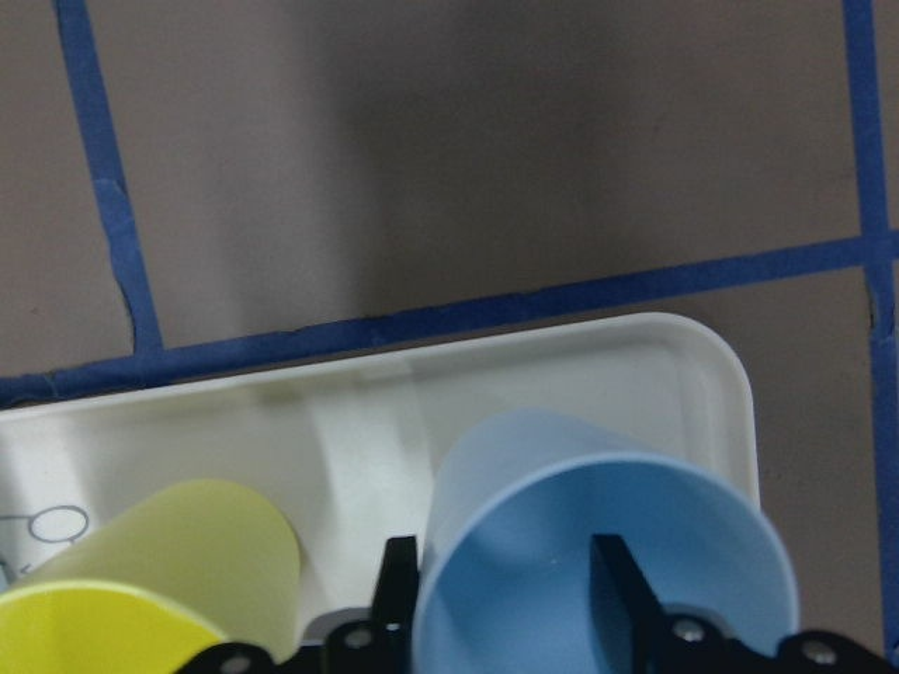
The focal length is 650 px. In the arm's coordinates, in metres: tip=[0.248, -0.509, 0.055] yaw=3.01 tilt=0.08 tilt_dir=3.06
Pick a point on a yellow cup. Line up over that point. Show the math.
Yellow cup: pixel (156, 576)
Going straight down, the gripper lands at: (488, 523)
Gap right in the image ≈ -0.076 m
Gap up in the image ≈ 0.012 m (measured parallel to the ground, though from here the point appears below the landing spot)
Image right, in the arm's axes = (cos(yaw), sin(yaw)) = (cos(3.01), sin(3.01)) = (-0.991, 0.131)
Image up, in the arm's axes = (-sin(yaw), cos(yaw)) = (-0.131, -0.991)
Move = gap right · image right + gap up · image up = -0.076 · (-0.991, 0.131) + 0.012 · (-0.131, -0.991) = (0.074, -0.022) m
New position = tip + move = (0.248, -0.509) + (0.074, -0.022) = (0.322, -0.531) m
Length of the move = √(0.074² + (-0.022)²) = 0.077 m
Lined up already (within 0.02 m)? 0.077 ≥ 0.02, so no
